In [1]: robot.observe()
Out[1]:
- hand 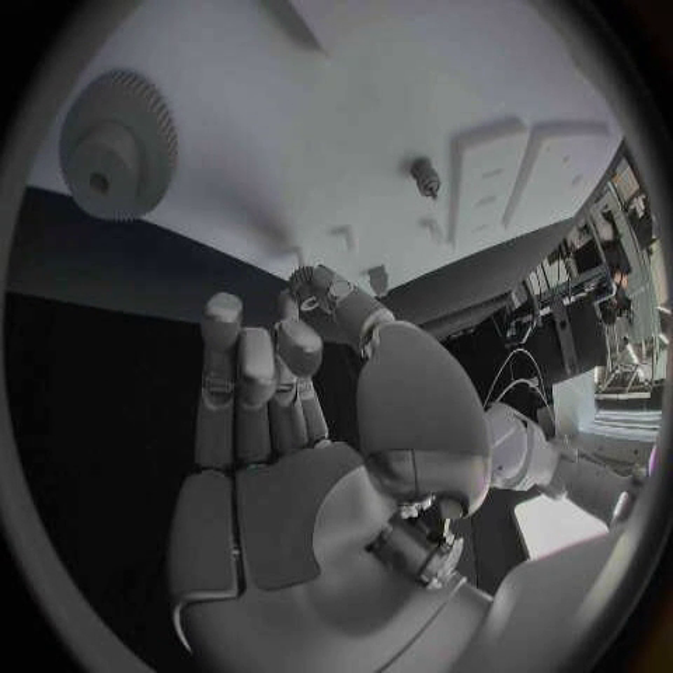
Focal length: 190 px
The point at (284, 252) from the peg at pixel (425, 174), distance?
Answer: 4.3 inches.
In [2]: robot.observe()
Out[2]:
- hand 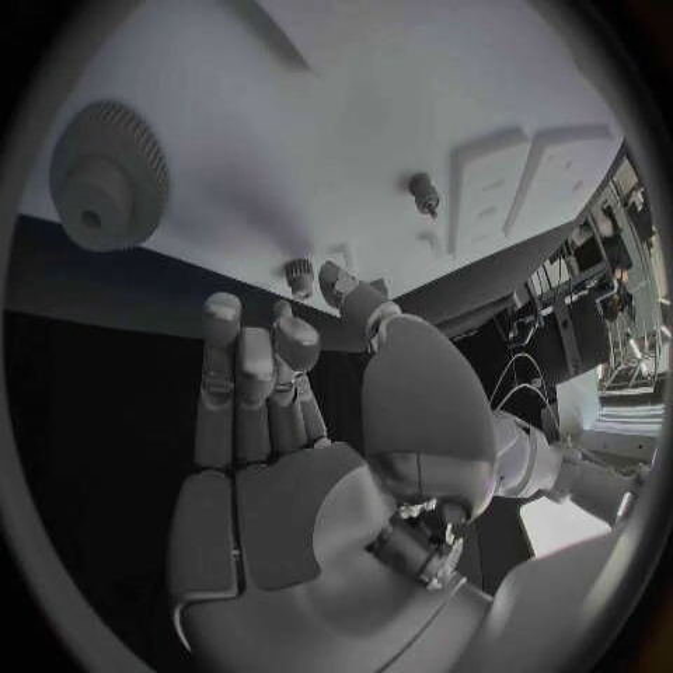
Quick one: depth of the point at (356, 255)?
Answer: 5.8 inches.
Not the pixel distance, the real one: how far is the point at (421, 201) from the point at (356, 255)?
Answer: 2.7 inches.
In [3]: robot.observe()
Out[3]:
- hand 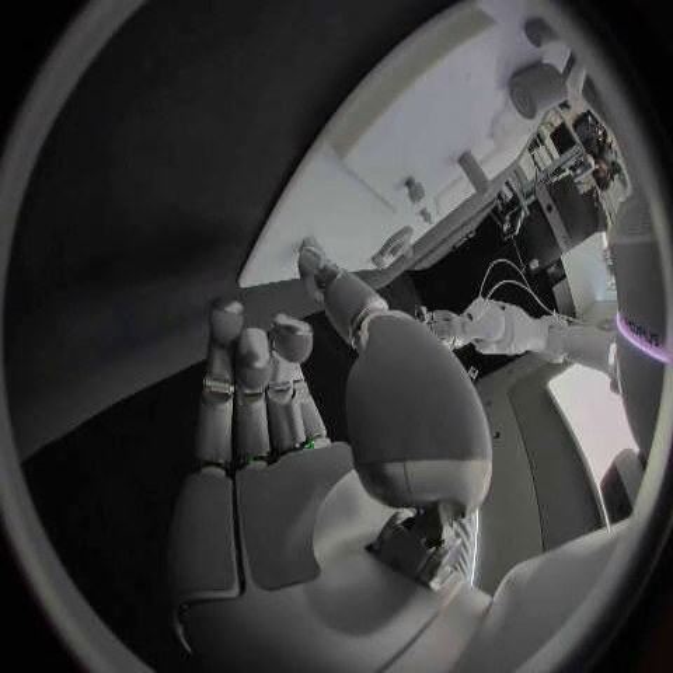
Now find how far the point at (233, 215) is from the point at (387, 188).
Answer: 4.1 inches.
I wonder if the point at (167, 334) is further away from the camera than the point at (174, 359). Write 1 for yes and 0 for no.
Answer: 0
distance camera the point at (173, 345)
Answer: 5.7 inches.
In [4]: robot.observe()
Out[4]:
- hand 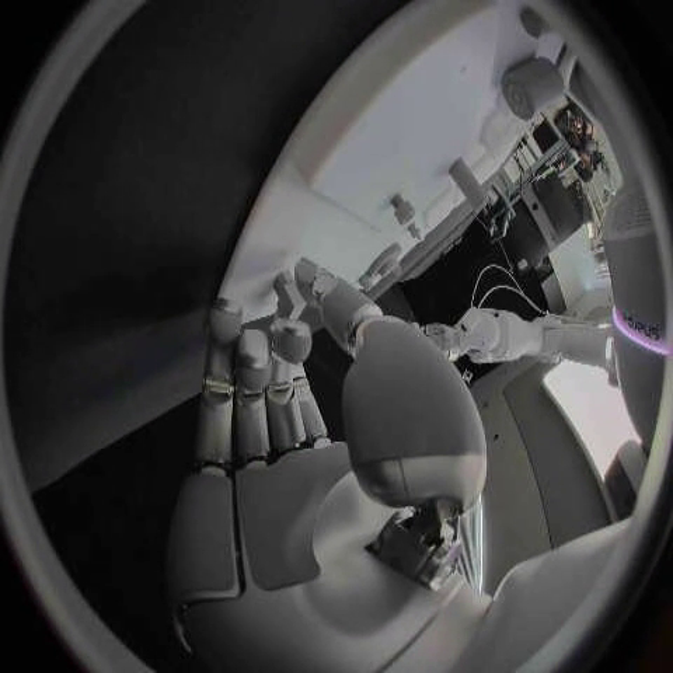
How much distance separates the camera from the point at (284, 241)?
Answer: 4.0 inches.
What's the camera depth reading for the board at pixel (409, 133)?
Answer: 2.5 inches.
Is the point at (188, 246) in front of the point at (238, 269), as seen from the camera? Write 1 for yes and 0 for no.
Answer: 1
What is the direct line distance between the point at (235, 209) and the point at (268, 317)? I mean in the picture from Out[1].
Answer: 7.5 inches.
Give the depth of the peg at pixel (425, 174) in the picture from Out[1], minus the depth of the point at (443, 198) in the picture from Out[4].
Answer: -4.4 inches.
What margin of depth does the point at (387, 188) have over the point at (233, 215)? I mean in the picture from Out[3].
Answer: 1.1 inches.
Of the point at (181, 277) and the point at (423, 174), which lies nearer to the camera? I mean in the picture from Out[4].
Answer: The point at (181, 277).
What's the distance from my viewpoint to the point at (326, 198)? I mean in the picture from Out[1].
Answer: 4.1 inches.
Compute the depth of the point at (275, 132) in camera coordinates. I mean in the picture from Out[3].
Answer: 2.5 inches.
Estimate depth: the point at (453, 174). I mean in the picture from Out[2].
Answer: 3.3 inches.
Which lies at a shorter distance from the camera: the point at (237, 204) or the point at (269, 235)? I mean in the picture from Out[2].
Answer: The point at (237, 204).
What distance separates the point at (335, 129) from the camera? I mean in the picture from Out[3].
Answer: 2.8 inches.
